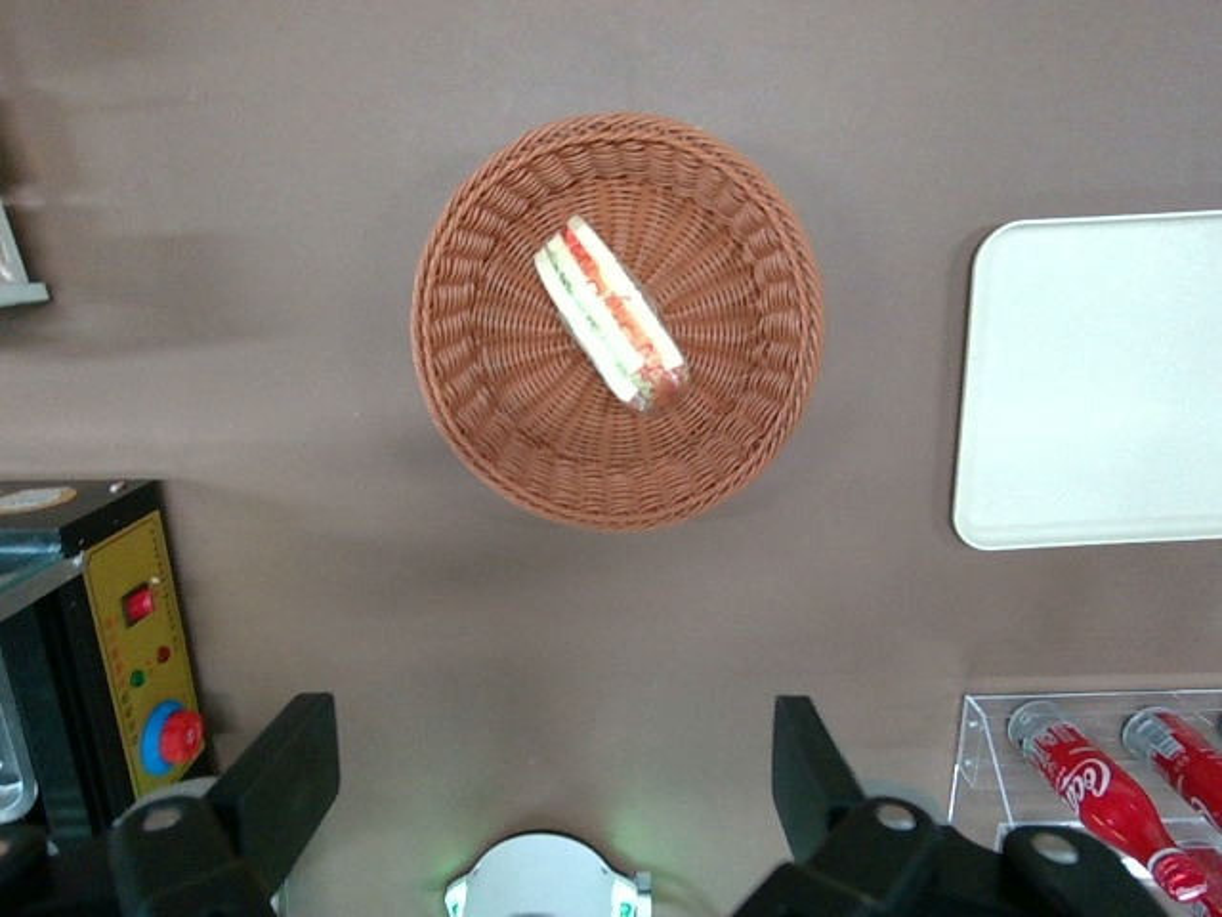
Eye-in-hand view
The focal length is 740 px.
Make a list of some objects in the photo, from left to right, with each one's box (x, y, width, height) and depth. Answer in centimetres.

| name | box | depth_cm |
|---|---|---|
| round wicker basket | [412, 115, 411, 414] | 55.3 |
| clear plastic bin | [949, 690, 273, 160] | 70.3 |
| white rectangular tray | [955, 212, 267, 338] | 59.5 |
| red cola bottle | [1008, 701, 201, 201] | 55.5 |
| red cola bottle | [1123, 707, 99, 124] | 64.0 |

